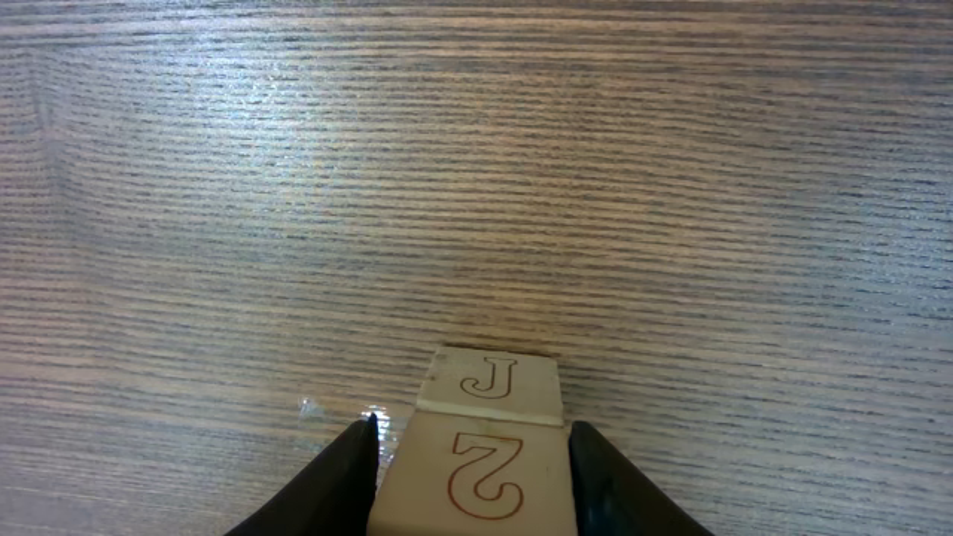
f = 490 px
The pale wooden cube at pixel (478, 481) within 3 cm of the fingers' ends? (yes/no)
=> yes
